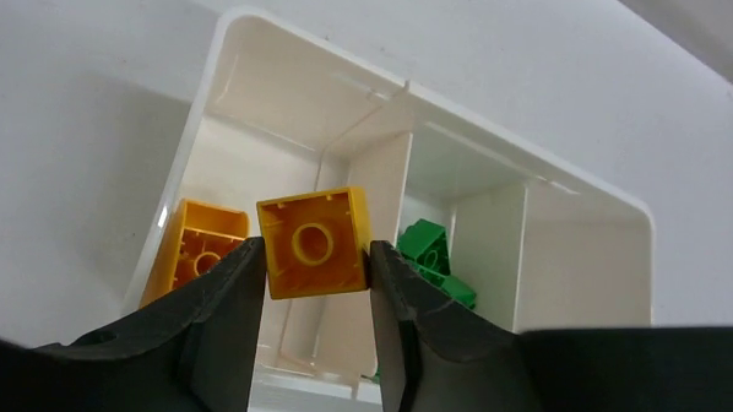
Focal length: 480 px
[request] If a tag for the gripper must sit beside it facing the green lego at (423,240), should it go on the gripper's right or left side?
[reply] right
[request] First claim: the yellow-orange lego at (318,233) is not nearer the camera than the green lego at (423,240). Second claim: the green lego at (423,240) is not nearer the camera than the yellow-orange lego at (318,233). Which is accurate, the first claim or the second claim?
[reply] the second claim
